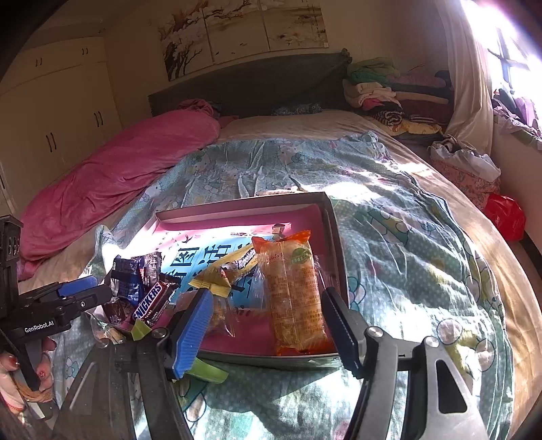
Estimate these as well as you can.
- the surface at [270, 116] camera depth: 155.0 cm
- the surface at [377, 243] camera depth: 22.1 cm
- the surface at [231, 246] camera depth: 27.0 cm
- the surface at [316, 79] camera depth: 142.1 cm
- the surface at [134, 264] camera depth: 20.9 cm
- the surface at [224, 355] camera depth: 13.2 cm
